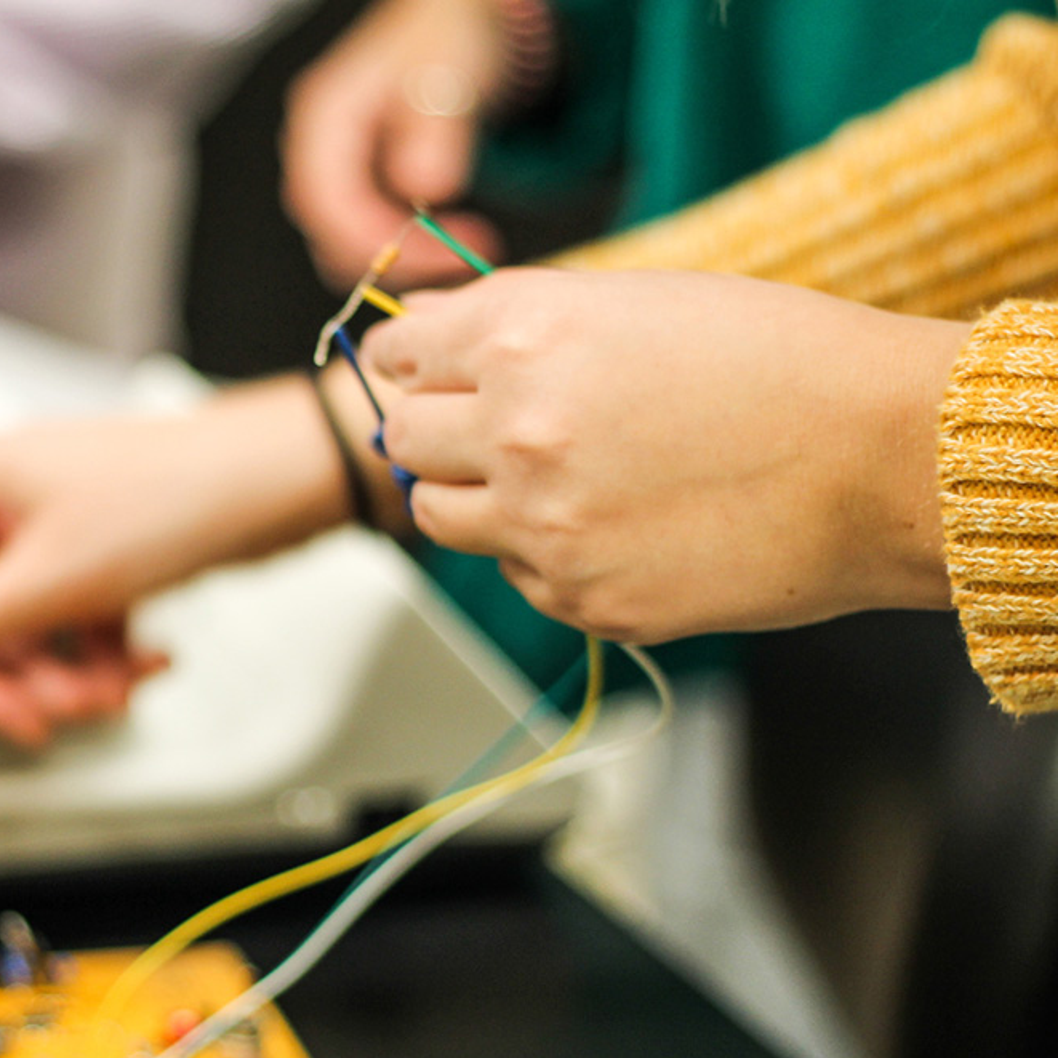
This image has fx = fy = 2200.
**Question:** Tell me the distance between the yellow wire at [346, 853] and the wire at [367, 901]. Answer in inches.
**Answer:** 0.7 inches

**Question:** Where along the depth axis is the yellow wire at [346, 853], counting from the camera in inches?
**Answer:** 21.4 inches

